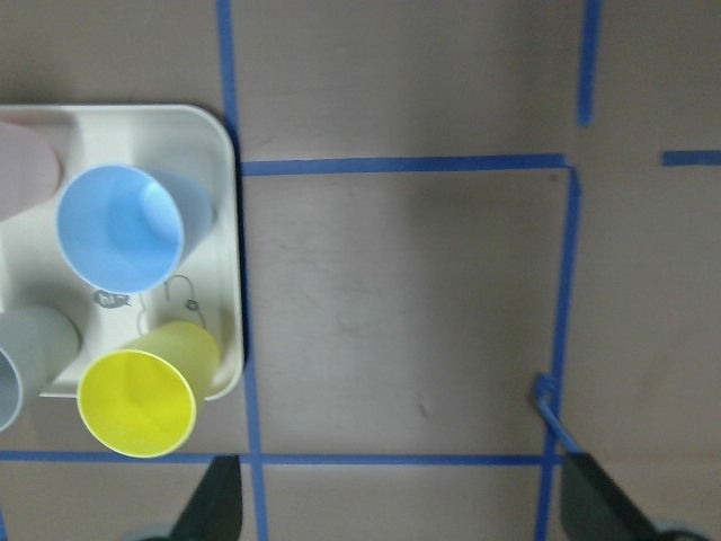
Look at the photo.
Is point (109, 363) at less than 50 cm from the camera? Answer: Yes
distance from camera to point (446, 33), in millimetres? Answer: About 345 mm.
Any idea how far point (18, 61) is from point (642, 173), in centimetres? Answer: I'd say 44.4 cm.
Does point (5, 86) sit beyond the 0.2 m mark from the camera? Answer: Yes
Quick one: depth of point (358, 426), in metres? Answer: 0.423 m or so.
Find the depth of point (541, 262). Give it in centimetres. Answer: That's 38.1 cm.
